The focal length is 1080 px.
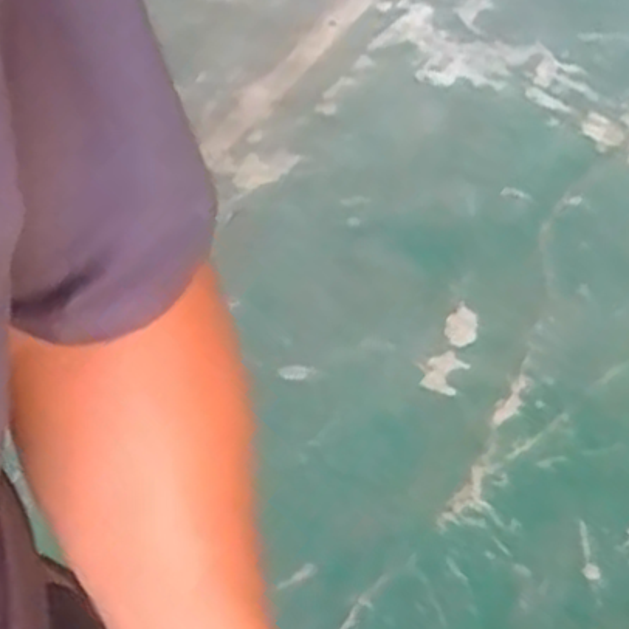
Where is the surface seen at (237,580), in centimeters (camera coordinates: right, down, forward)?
(-3.2, 11.2, 45.0)

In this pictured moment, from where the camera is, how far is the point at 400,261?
1.772m

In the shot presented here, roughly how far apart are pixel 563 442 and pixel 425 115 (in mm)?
673

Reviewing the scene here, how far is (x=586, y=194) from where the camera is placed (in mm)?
1881

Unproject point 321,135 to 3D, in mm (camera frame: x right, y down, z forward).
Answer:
(13, -312, 1954)

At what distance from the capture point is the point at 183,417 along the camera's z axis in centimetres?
44.8

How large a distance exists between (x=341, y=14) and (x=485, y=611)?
44.49 inches

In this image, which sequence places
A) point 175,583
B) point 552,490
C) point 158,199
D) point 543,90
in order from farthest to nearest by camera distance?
point 543,90, point 552,490, point 175,583, point 158,199

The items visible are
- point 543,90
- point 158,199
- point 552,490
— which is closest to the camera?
point 158,199

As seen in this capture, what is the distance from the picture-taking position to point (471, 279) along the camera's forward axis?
1.774 m

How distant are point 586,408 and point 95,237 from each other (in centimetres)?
136.4

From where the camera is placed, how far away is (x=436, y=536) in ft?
5.064

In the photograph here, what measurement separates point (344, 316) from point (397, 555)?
0.390 meters

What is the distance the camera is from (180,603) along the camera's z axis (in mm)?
445

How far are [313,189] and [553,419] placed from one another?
22.58 inches

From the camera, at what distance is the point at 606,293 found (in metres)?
1.772

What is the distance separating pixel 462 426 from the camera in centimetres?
161.9

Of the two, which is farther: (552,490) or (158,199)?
(552,490)

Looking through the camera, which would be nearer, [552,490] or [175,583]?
[175,583]

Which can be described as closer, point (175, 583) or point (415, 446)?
point (175, 583)

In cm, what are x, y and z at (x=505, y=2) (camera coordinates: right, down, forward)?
(37.0, -59.8, 215.7)

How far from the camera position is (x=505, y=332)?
1.730 m

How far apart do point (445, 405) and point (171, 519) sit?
122.3 cm
